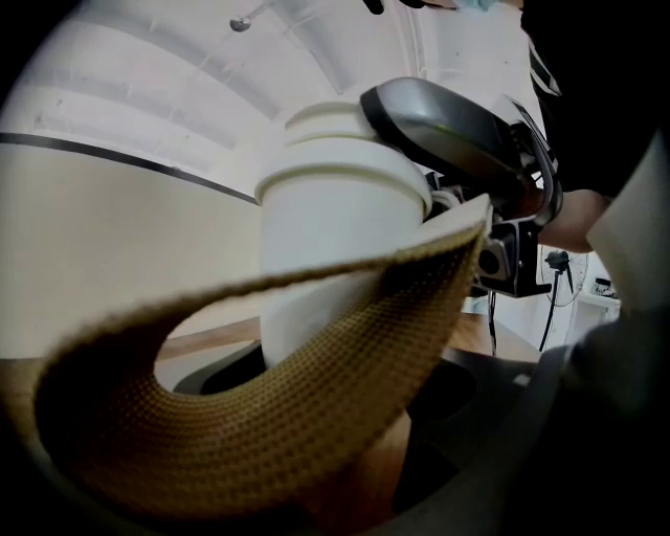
Between the point at 249,303 and the point at 219,231, the object deeper in the scene is the point at 249,303.
Given the point at 249,149 and the point at 219,330, the farther one from the lens is the point at 249,149.
The 3D distance between the point at 219,330 and the point at 249,149 comes to four hundred one centimetres.
The distance separating the point at 192,262 and the point at 229,198 is roughly fourteen centimetres.
The 3D distance between the point at 237,144 and the point at 249,303 comes to four hundred fifty-six centimetres.
In camera coordinates, the point at 237,144 has a depth of two hundred ninety-five centimetres.
The image puts the point at 229,198 at a depth of twenty-six centimetres.
From the viewpoint of this photo, the point at 192,262 is twenty-one centimetres away.
